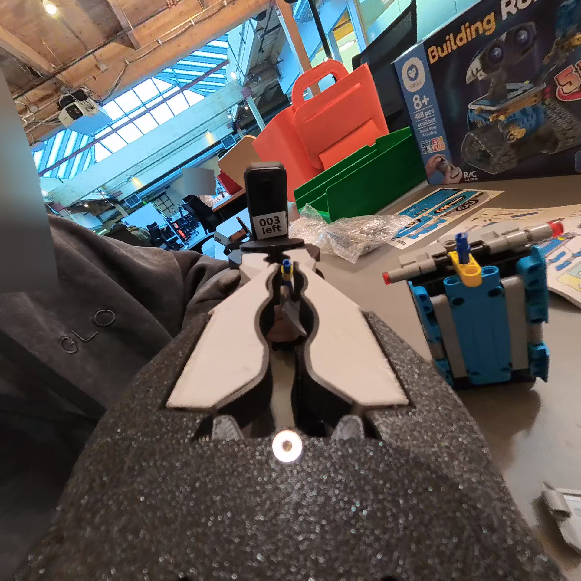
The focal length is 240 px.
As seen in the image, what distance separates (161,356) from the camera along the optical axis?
0.077 m

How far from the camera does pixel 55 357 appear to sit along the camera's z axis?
0.773 feet

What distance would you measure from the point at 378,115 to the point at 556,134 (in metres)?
0.484

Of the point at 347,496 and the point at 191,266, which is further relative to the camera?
the point at 191,266

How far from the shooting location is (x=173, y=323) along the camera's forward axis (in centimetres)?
38.4

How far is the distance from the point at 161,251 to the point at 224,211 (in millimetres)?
2941

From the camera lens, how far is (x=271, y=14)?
451.5 centimetres

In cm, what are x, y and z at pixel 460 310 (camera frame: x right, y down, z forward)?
(9.2, 1.1, 13.2)

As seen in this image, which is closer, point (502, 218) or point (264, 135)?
point (502, 218)

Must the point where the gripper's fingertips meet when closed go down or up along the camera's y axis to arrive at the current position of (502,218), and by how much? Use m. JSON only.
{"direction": "up", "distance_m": 0.075}

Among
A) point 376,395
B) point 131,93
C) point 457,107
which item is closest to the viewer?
point 376,395

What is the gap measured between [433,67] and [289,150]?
39.0 cm

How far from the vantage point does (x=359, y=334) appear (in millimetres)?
85

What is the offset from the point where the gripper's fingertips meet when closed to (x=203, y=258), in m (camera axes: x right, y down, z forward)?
(-0.158, -0.043, 0.294)

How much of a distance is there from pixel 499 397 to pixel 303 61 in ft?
19.328

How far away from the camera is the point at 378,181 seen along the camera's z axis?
502mm

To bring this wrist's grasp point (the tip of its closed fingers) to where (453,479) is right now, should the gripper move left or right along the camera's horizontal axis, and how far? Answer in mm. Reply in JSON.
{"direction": "right", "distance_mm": 34}

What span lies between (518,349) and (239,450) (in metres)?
0.168

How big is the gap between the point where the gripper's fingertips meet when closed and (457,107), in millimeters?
418

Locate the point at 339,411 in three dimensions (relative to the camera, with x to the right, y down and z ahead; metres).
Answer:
(0.014, 0.033, 0.068)

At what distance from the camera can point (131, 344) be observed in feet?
1.053

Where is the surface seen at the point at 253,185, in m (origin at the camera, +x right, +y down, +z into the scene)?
(-0.039, -0.111, 0.257)

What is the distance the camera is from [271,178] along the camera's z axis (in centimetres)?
25.5

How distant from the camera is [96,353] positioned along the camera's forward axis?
286mm

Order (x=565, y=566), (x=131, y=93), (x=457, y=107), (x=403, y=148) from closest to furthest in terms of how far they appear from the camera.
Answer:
(x=565, y=566) → (x=457, y=107) → (x=403, y=148) → (x=131, y=93)

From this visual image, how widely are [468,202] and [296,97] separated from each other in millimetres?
492

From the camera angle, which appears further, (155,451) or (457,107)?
(457,107)
